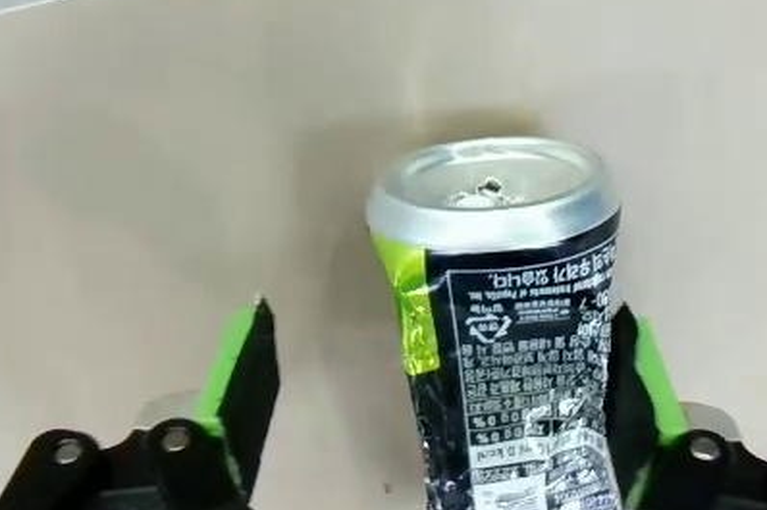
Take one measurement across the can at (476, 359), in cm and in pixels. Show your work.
Actual size ~ 4.0 cm
Edges: (404, 360), (606, 359)
Size in the image = sqrt((606 - 404)**2 + (360 - 359)**2) = 202 px
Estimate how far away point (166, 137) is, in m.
0.157
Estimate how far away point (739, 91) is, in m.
0.164
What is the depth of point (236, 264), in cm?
16.7
